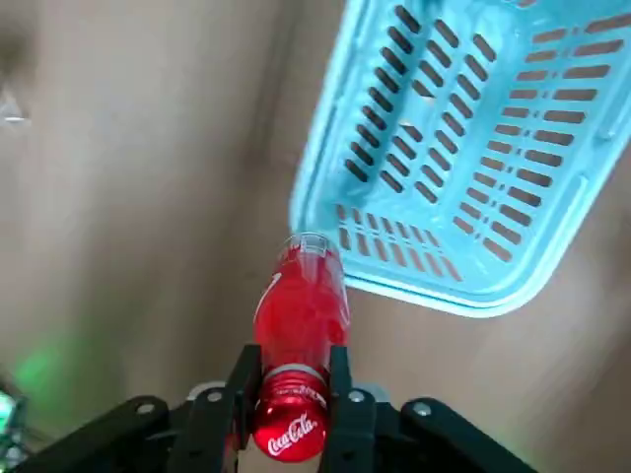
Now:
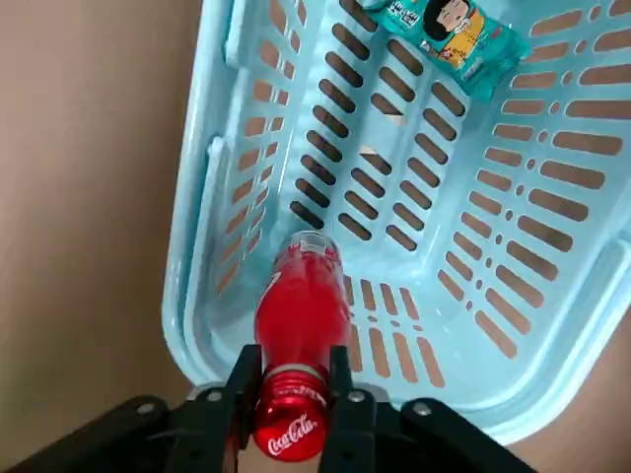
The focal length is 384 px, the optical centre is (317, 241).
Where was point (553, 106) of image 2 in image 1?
[544, 93]
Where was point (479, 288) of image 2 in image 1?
[485, 222]
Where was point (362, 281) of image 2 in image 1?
[396, 222]
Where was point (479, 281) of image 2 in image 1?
[486, 217]
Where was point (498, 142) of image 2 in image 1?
[504, 119]
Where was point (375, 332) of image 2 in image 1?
[411, 250]
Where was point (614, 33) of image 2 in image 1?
[585, 44]
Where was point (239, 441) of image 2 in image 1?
on the gripper
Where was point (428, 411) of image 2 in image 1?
on the gripper
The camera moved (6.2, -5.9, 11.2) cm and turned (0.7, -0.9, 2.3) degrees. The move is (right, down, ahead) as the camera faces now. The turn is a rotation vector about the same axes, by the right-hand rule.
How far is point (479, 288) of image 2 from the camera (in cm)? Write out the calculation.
In image 1: (485, 222)
Lens distortion: small
With the camera's turn undone = (485, 222) rotated by (-0.7, 0.9, -2.3) degrees = (491, 220)
Disparity in y = 220 − 288 = -68 px
Pixels from centre = 220 − 241 = -21 px
Depth = (focal length × move down − pixels from centre × move ahead) ÷ disparity = (384 × (-5.9) − (-21) × 11.2) ÷ (-68) = (-2265.6 − (-235.2)) ÷ (-68) = -2030.4 ÷ (-68) = 29.9 cm
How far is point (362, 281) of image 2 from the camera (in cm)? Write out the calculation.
In image 1: (396, 222)
Lens distortion: small
With the camera's turn undone = (396, 222) rotated by (-0.7, 0.9, -2.3) degrees = (402, 223)
Disparity in y = 223 − 281 = -58 px
Pixels from centre = 223 − 241 = -18 px
Depth = (focal length × move down − pixels from centre × move ahead) ÷ disparity = (384 × (-5.9) − (-18) × 11.2) ÷ (-58) = (-2265.6 − (-201.6)) ÷ (-58) = -2064 ÷ (-58) = 35.6 cm
